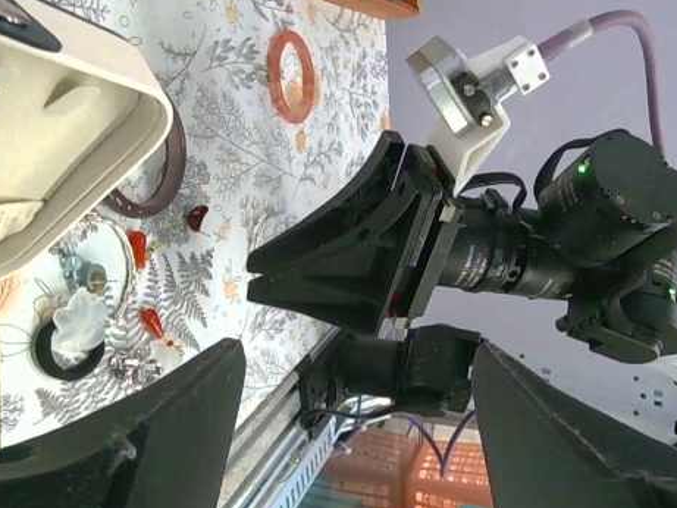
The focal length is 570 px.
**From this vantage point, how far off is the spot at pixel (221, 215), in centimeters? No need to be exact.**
Roughly 41 centimeters from the viewpoint.

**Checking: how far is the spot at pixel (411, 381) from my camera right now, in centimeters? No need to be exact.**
Roughly 56 centimeters.

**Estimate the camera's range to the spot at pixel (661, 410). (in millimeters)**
About 501 millimeters.

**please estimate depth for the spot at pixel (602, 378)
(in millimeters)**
The camera is 529 millimeters from the spot at pixel (602, 378).

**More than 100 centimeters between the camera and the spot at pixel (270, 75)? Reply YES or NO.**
NO

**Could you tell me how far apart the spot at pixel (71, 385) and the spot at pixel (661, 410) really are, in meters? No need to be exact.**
Around 0.49 meters, point to point.

